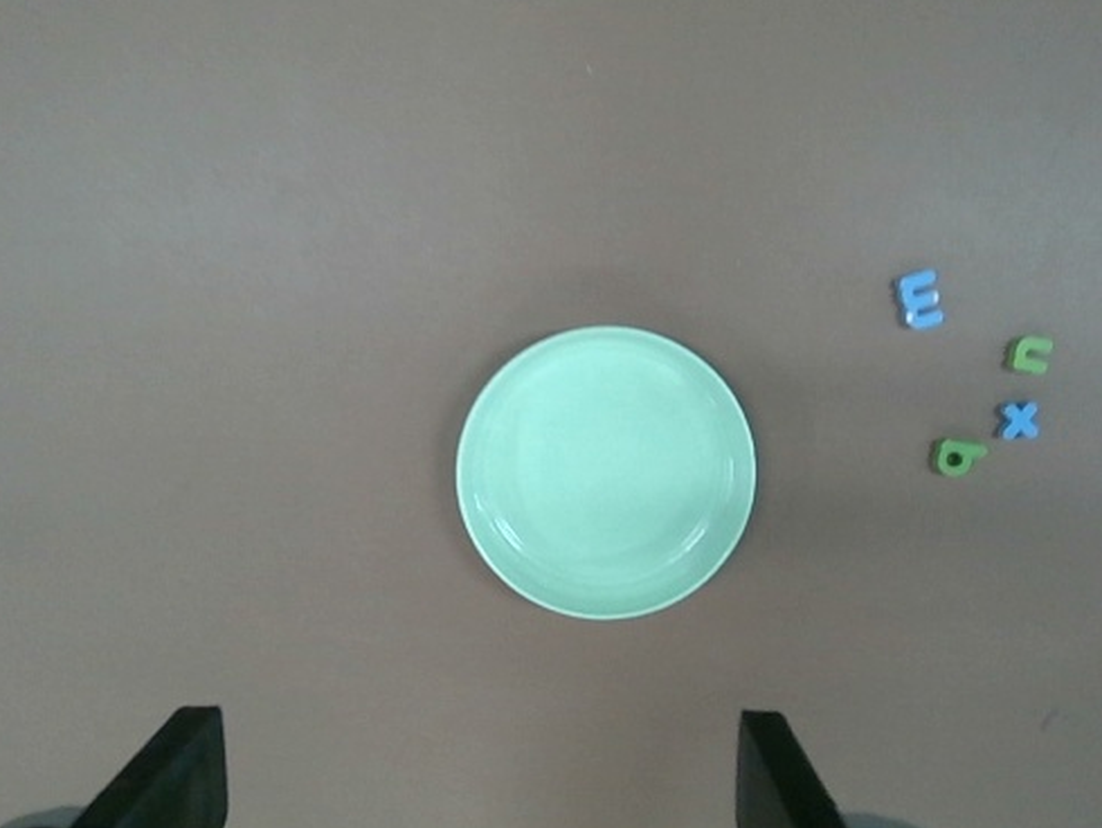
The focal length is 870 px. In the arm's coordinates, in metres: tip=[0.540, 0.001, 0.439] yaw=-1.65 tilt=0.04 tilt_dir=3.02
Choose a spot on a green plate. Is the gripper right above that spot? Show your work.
Green plate: pixel (608, 471)
Spot straight below the gripper: (522, 442)
Gap right in the picture ≈ 0.059 m
Gap up in the picture ≈ -0.021 m
Picture right, in the arm's axes = (cos(yaw), sin(yaw)) = (cos(-1.65), sin(-1.65)) = (-0.079, -0.997)
Picture up, in the arm's axes = (-sin(yaw), cos(yaw)) = (0.997, -0.079)
Move = gap right * picture right + gap up * picture up = 0.059 * (-0.079, -0.997) + (-0.021) * (0.997, -0.079) = (-0.026, -0.057) m
Goal = tip + move = (0.540, 0.001) + (-0.026, -0.057) = (0.514, -0.056) m
Length of the move = sqrt((-0.026)^2 + (-0.057)^2) = 0.063 m
Lined up (within 0.02 m)? 0.063 >= 0.02, so no
